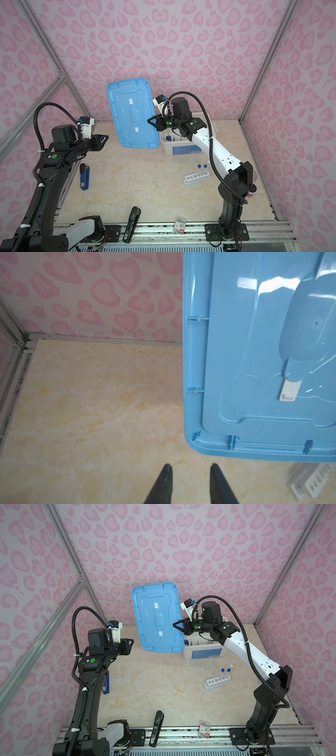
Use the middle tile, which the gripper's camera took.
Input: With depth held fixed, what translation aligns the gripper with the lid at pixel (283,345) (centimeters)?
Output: Right: 9.5 cm; up: 5.5 cm.
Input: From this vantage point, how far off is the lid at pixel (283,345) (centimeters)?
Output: About 15.0 cm.
